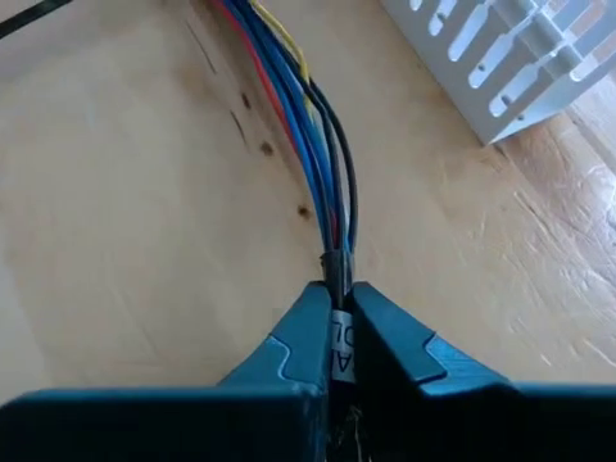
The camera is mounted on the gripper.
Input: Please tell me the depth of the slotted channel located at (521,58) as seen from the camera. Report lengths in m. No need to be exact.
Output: About 0.14 m
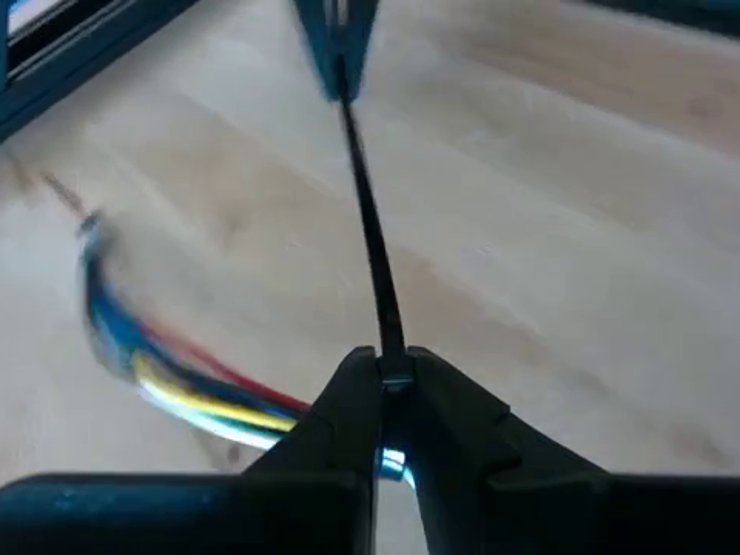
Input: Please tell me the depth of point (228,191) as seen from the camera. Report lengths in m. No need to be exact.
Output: About 0.21 m
